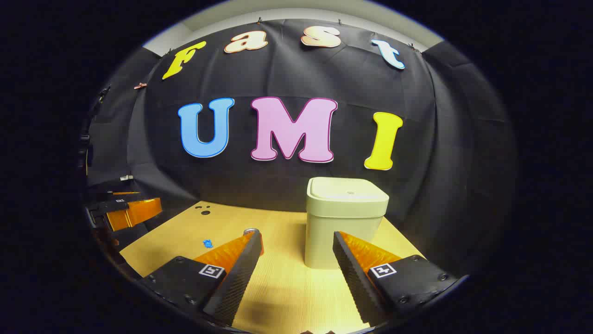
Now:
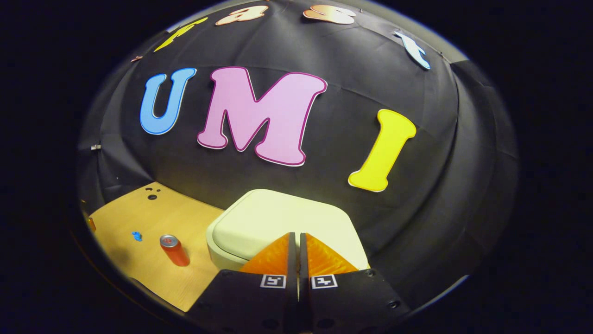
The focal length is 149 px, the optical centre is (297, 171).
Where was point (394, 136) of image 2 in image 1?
[388, 129]
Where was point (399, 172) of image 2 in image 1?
[398, 153]
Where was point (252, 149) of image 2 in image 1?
[296, 156]
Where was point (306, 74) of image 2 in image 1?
[323, 99]
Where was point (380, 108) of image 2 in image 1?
[374, 112]
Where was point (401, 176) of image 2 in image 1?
[402, 155]
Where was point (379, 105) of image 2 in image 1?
[373, 110]
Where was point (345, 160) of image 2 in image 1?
[359, 151]
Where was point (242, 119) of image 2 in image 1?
[286, 136]
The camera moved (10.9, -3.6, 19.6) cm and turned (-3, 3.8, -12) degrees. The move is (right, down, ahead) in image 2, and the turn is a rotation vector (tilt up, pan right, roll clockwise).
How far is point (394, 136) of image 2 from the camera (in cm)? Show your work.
In image 1: (388, 129)
Lens distortion: too large to triangulate
Estimated depth ≈ 38.0 cm
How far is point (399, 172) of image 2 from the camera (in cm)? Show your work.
In image 1: (398, 153)
Lens distortion: too large to triangulate
Estimated depth ≈ 43.3 cm
